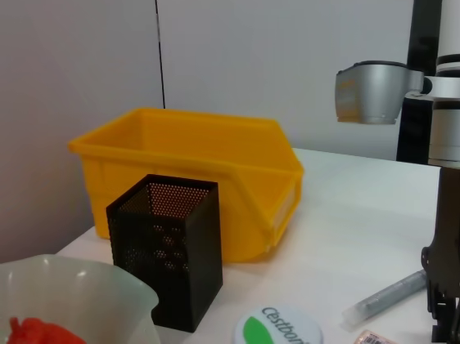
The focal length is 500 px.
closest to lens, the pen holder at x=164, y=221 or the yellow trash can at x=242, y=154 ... pen holder
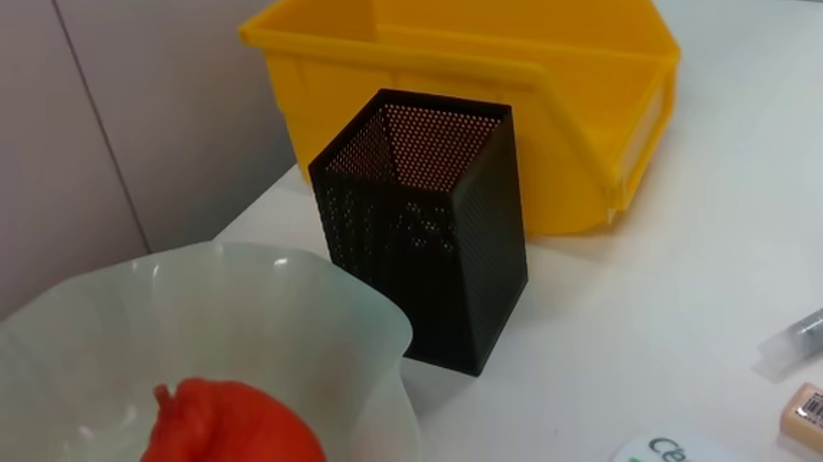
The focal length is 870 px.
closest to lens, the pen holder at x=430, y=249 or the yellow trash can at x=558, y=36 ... pen holder
